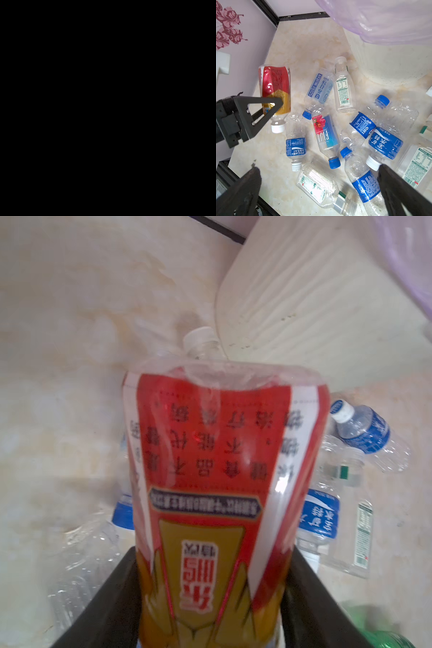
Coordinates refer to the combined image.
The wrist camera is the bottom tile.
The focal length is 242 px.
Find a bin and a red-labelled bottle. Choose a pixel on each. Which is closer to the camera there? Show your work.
Bin: at (325, 301), depth ~ 19.8 cm
Red-labelled bottle: at (226, 455), depth ~ 5.6 cm
Compare the depths: 5.6 < 19.8
Closer: red-labelled bottle
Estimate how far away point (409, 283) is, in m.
0.150
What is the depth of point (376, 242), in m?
0.148
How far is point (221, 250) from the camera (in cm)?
36.9
